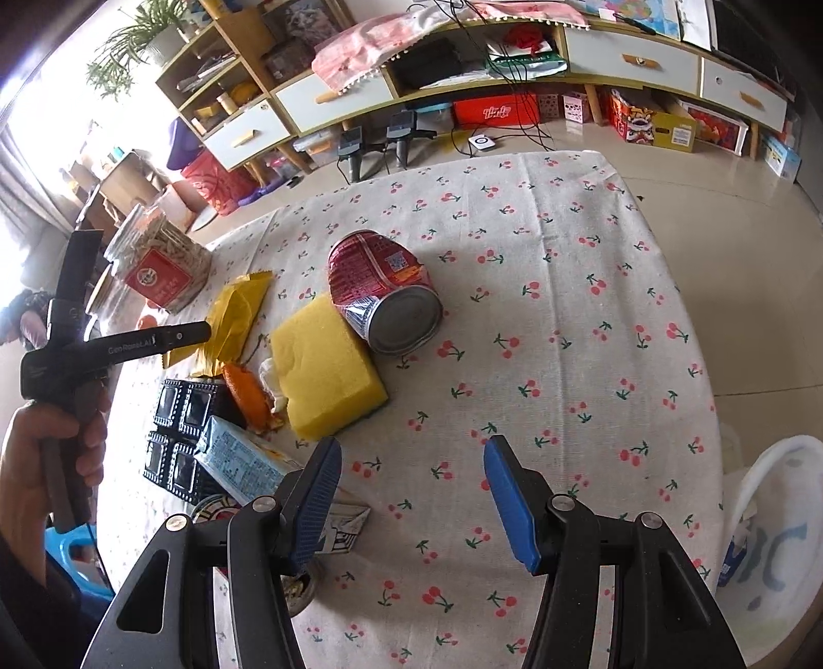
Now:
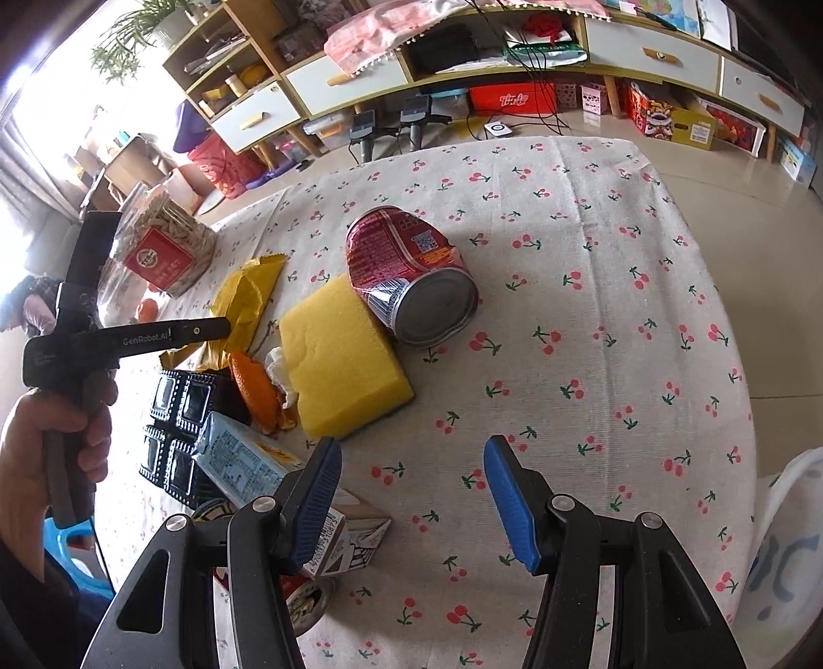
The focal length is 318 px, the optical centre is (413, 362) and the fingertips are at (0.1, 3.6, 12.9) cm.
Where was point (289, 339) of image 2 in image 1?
[280, 351]
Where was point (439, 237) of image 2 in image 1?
[409, 257]
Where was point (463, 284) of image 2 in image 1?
[428, 299]
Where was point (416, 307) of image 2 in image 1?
[387, 320]
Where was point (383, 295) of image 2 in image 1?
[358, 310]
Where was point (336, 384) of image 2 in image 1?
[320, 390]
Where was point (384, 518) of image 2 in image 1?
[364, 507]
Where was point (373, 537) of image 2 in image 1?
[354, 523]
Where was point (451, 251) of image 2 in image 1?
[419, 269]
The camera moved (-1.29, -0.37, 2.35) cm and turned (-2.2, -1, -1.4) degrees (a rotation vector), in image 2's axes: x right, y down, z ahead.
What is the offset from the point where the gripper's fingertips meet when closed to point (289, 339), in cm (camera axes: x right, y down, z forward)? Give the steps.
In image 1: (280, 351)
Lens distortion: small
With the camera's turn undone = (280, 351) rotated by (2.2, 1, 1.4) degrees = (287, 336)
Disparity in y = 336 - 339 = -3 px, too small to triangulate
Depth by eye ~ 18.5 cm
Right of the camera ~ -7.6 cm
Down from the camera ~ -1.4 cm
From the fingertips = (right, down, depth) - fingertips = (-7.6, -1.4, 18.5) - (0.1, 3.6, 12.9) = (-7.7, -5.0, 5.6) cm
Is that point where the fingertips would close? no
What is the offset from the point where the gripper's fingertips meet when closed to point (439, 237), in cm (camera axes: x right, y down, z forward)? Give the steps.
In image 1: (409, 257)
Lens distortion: small
With the camera's turn undone = (409, 257) rotated by (2.2, 1, 1.4) degrees = (417, 243)
Disparity in x = 417 - 439 = -22 px
Pixels from centre = 417 - 413 = 4 px
Depth = (focal length * move right - pixels from centre * move ahead) / disparity = (318 * (-1.29) - 4 * 2.35) / (-22) = (-410.22 - 9.4) / (-22) = -419.62 / (-22) = 19.1 cm
Right of the camera ~ 1.6 cm
Down from the camera ~ -7.9 cm
From the fingertips = (right, down, depth) - fingertips = (1.6, -7.9, 19.1) - (0.1, 3.6, 12.9) = (1.5, -11.5, 6.2) cm
Is that point where the fingertips would close? no
